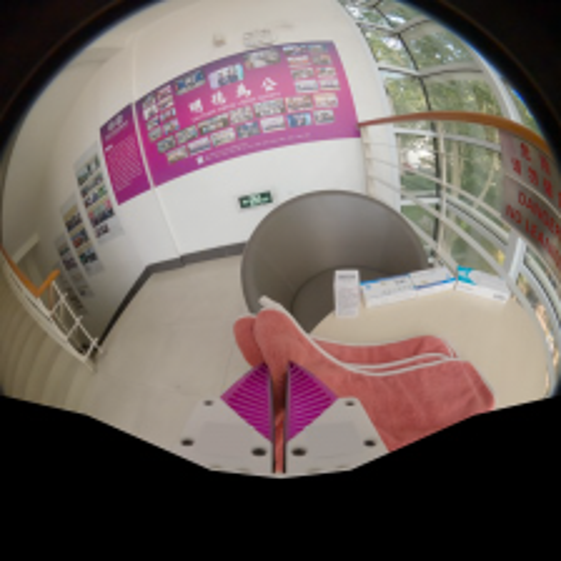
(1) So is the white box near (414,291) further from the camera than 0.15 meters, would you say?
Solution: Yes.
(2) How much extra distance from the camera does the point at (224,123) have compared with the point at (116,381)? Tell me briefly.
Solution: Around 0.44 meters, I think.
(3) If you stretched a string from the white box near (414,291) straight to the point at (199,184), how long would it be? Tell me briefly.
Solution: Roughly 2.25 meters.
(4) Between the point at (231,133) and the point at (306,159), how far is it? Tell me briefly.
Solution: My estimate is 0.77 meters.
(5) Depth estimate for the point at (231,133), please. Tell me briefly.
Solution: About 1.71 meters.
